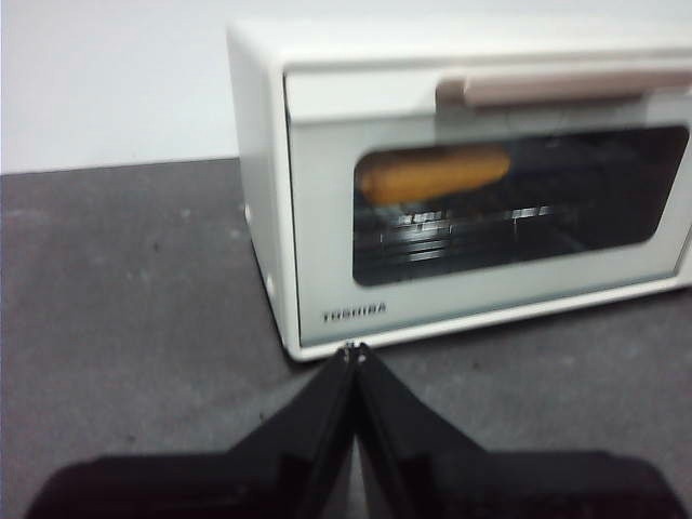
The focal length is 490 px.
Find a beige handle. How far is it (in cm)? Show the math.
Pixel: (491, 91)
Endpoints: (563, 73), (564, 101)
Size in pixels = sqrt((564 - 563)^2 + (101 - 73)^2) = 28 px
Real size: about 1.3 cm
Depth = focal length * real size / size in pixels = 490 * 1.3 / 28 = 22.8 cm
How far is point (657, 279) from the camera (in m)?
0.38
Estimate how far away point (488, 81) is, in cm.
23.1
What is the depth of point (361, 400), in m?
0.10
